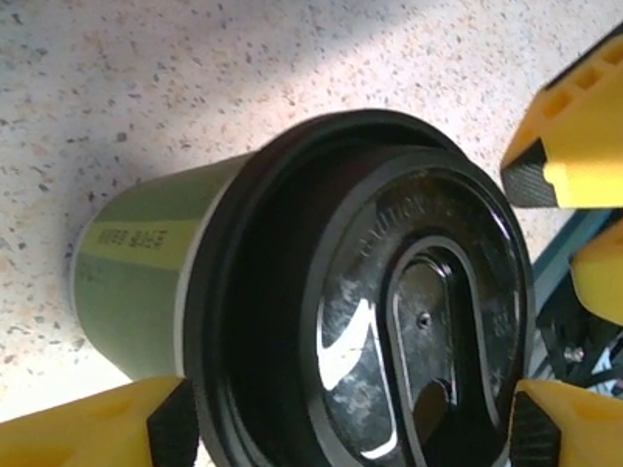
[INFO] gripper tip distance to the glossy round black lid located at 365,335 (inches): 0.7
